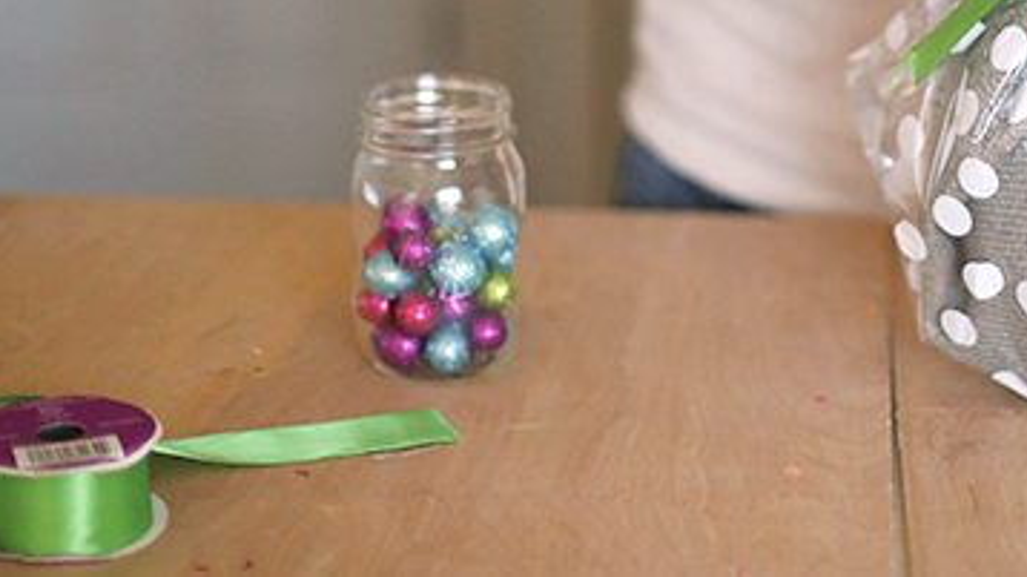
Operator: The glass mason jar at pixel x=437, y=225, length end to end? I need it in metres.
Robot: It's 0.13 meters long.
Operator: 0.03 meters of clearance, enough for the glass mason jar at pixel x=437, y=225?
Robot: No.
Operator: Where along the depth axis is the glass mason jar at pixel x=437, y=225, counting from the camera? I need it in metres.
Robot: Close to 1.58 meters.
Operator: Please estimate the real-world length of the ribbon tail at pixel x=314, y=440, taking its longest visible dimension. I need it in metres.
Robot: I'd guess 0.12 meters.
Operator: What depth would a depth sensor at the camera report for the spool of green ribbon at pixel x=110, y=466? I need it in metres.
Robot: 1.39 meters, roughly.
Operator: What's the depth to the ribbon tail at pixel x=314, y=440? I need it in metres.
Robot: It's roughly 1.49 meters from the lens.
